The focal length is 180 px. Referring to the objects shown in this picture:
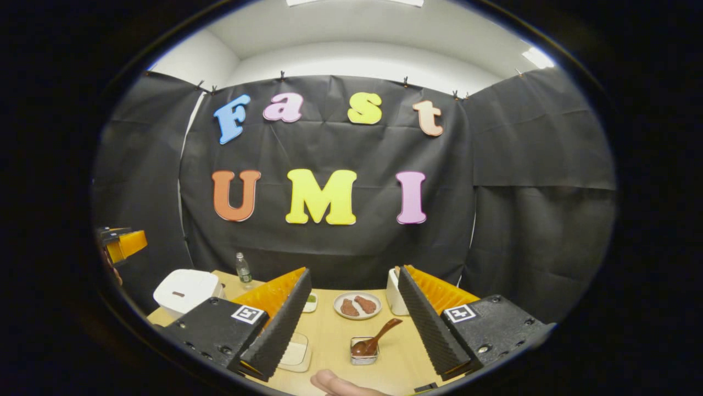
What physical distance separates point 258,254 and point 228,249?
0.637 feet

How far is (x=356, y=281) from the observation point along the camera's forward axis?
0.890m

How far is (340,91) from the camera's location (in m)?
0.934

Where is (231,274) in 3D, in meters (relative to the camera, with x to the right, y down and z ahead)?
(-0.727, 0.495, 0.794)

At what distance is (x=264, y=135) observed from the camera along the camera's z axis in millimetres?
850

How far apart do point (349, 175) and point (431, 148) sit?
0.539 m

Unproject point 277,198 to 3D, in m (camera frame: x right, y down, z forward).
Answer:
(-0.393, -0.015, 0.871)

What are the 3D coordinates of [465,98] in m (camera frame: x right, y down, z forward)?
(0.872, -0.904, 0.931)

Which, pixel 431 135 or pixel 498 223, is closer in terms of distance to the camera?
pixel 498 223

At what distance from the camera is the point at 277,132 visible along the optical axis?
880 millimetres

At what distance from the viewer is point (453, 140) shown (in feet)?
3.156

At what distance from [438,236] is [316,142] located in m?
0.925

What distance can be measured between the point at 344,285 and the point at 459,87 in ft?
6.405

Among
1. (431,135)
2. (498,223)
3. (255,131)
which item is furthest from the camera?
(431,135)

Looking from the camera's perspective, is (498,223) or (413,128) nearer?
(498,223)

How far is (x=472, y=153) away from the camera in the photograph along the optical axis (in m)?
0.953

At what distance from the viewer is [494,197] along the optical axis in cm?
77.3

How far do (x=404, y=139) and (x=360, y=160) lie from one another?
0.305 m

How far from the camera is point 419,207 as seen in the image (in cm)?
93.1

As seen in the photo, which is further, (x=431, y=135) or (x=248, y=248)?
(x=431, y=135)

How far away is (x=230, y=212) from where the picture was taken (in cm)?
79.9

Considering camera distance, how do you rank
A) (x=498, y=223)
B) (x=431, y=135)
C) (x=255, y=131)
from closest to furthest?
(x=498, y=223)
(x=255, y=131)
(x=431, y=135)

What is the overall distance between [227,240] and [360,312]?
804 mm
